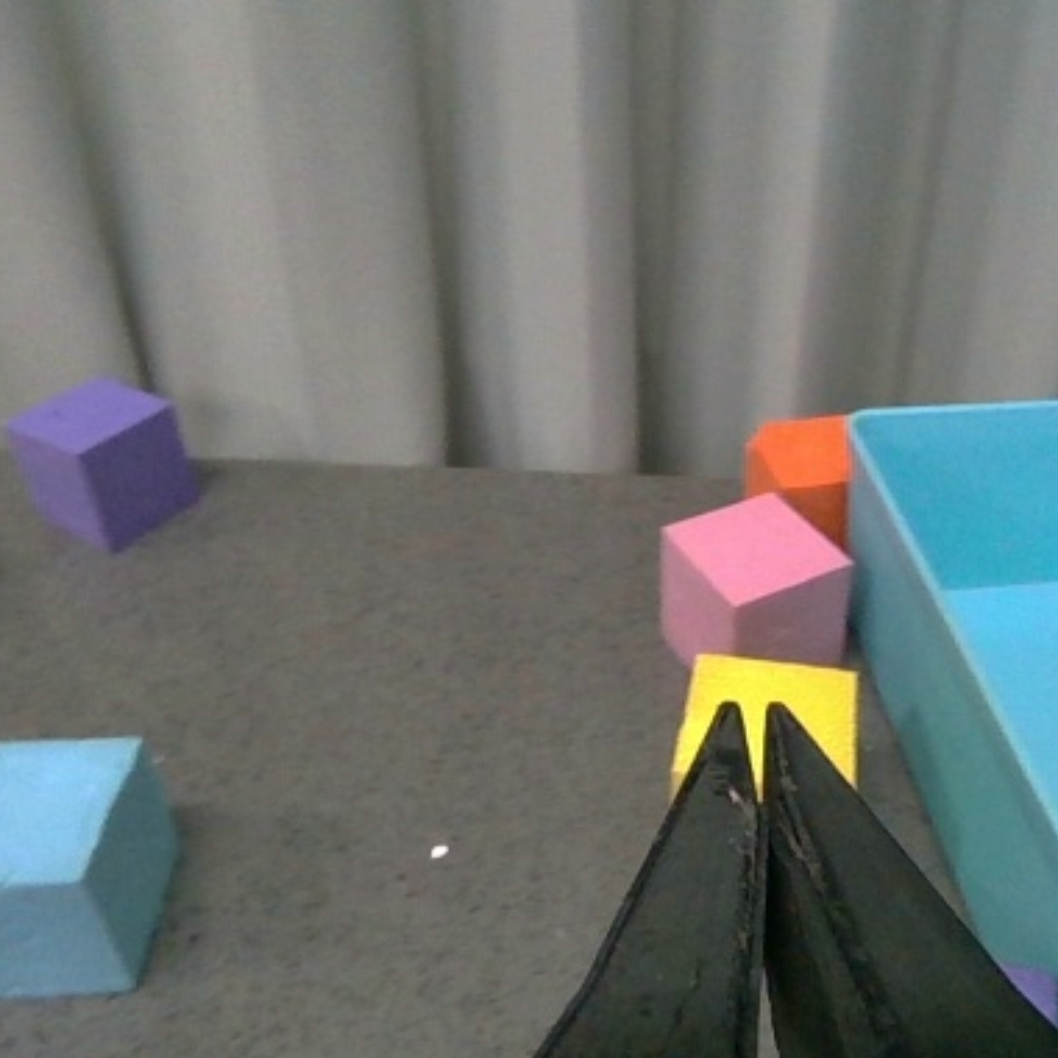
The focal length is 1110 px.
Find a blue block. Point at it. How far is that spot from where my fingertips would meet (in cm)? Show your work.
Where the fingertips would meet: at (720, 733), depth: about 10.0 cm
Blue block: at (29, 886), depth: about 32.9 cm
Ahead = object depth - fingertip depth = 32.9 - 10.0 = 22.9 cm
Right of the fingertips: about -18.9 cm
Down from the fingertips: about 9.8 cm
Total distance = sqrt(ahead^2 + right^2 + down^2) = sqrt(22.9^2 + (-18.9)^2 + 9.8^2) = 31.3 cm
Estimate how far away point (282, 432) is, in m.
0.633
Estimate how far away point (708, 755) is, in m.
0.090
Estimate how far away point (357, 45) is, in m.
0.512
